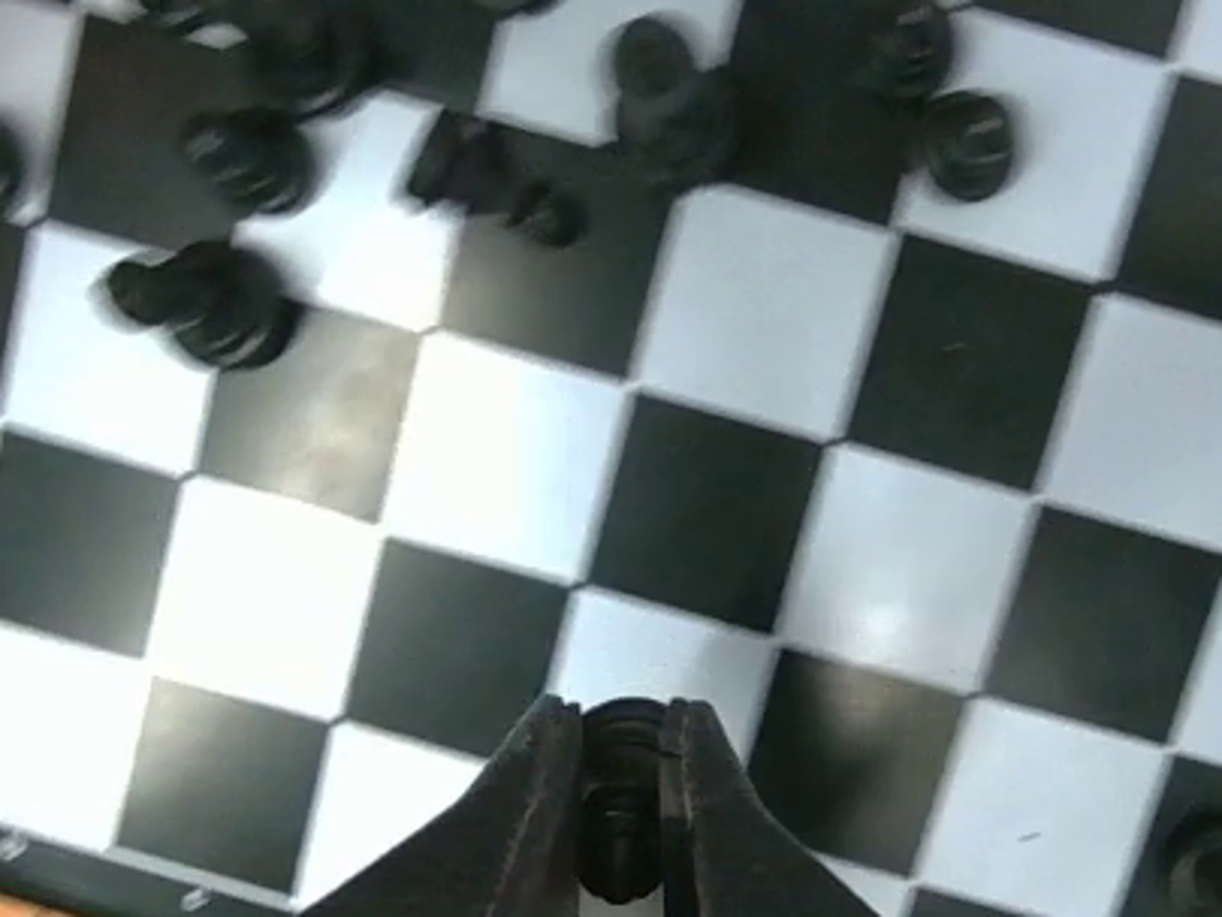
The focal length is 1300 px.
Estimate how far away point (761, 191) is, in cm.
19.1
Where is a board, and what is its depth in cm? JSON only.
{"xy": [1042, 484], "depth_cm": 19.5}
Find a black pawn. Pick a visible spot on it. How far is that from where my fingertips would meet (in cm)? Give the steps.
Where the fingertips would meet: at (626, 730), depth ≈ 14.9 cm
Black pawn: at (197, 294), depth ≈ 18.0 cm
Forward = object depth − fingertip depth = 18.0 − 14.9 = 3.1 cm
Right of the fingertips ≈ -6.1 cm
Down from the fingertips ≈ -5.6 cm
Distance = √(forward² + right² + down²) = √(3.1² + (-6.1)² + (-5.6)²) = 8.8 cm
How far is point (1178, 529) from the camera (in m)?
0.195
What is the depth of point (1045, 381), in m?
0.193
